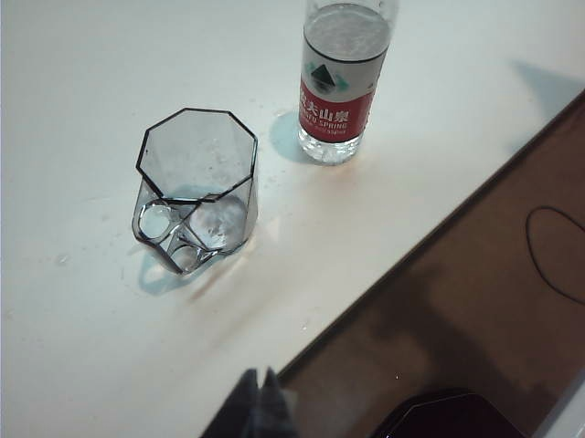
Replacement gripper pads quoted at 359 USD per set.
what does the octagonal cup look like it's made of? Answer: It looks like clear, grey-tinted plastic or glass.
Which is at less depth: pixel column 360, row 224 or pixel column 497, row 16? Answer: Pixel column 360, row 224 is closest.
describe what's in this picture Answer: A clear octagonal cup and a water bottle with a red and white label stand on a white table, with a brown floor and a dark cable off to the right and a blurry dark gripper at the bottom edge.
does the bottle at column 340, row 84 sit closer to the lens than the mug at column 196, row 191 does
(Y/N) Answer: Y
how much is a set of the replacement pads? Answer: 359 USD
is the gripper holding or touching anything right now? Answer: Nothing that can be seen
